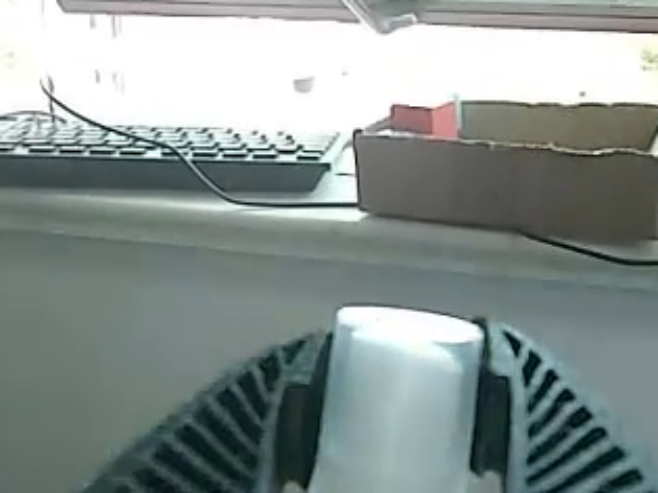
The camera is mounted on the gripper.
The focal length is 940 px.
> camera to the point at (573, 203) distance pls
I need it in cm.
51.4
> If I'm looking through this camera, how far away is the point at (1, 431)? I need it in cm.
74.7
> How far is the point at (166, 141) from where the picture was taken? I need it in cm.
63.5
